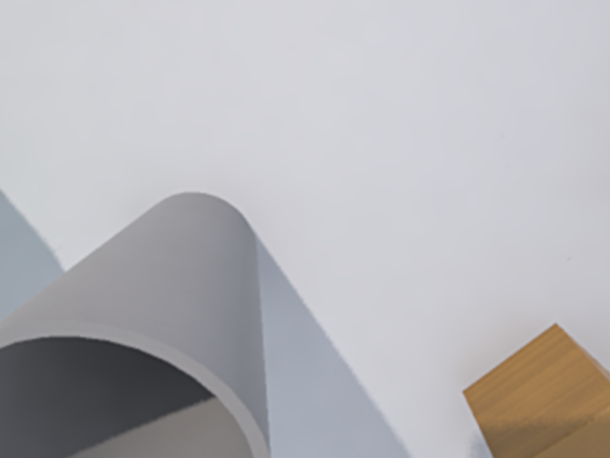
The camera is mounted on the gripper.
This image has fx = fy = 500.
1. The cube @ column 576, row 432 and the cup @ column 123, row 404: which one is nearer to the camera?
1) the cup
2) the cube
1)
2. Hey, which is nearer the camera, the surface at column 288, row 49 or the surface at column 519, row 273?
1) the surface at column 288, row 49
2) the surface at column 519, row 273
1)
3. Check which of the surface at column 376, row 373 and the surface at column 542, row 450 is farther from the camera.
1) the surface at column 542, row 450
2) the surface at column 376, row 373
2)
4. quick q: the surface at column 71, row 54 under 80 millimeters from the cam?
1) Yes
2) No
2)
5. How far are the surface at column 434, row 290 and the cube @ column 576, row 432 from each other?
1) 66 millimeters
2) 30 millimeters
1)
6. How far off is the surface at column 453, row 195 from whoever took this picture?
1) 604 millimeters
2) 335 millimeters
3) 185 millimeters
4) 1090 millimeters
3)
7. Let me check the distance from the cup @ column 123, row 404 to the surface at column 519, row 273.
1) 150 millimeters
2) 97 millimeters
1)
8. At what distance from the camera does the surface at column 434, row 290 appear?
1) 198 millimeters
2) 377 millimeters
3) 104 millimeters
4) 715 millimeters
1)
